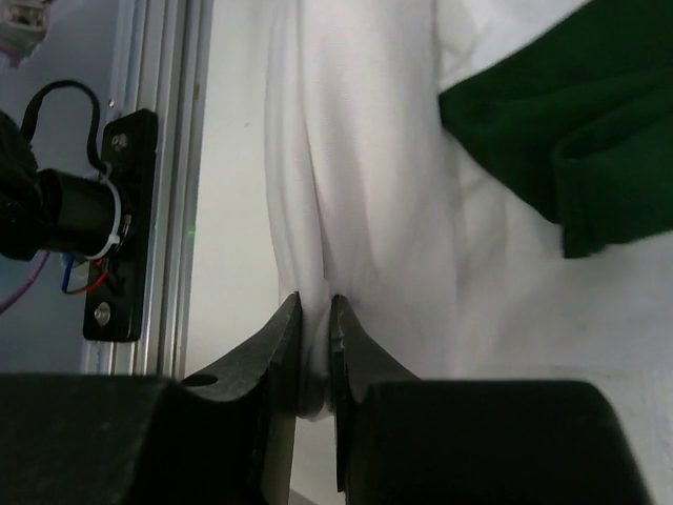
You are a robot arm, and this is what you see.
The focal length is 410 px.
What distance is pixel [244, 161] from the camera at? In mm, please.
291 mm

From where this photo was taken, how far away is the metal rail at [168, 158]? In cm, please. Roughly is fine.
35 cm

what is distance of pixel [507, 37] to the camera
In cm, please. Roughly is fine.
20 cm

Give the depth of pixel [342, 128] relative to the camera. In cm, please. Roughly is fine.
15 cm

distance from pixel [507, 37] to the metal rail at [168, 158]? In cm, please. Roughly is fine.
27 cm

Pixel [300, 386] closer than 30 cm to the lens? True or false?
true

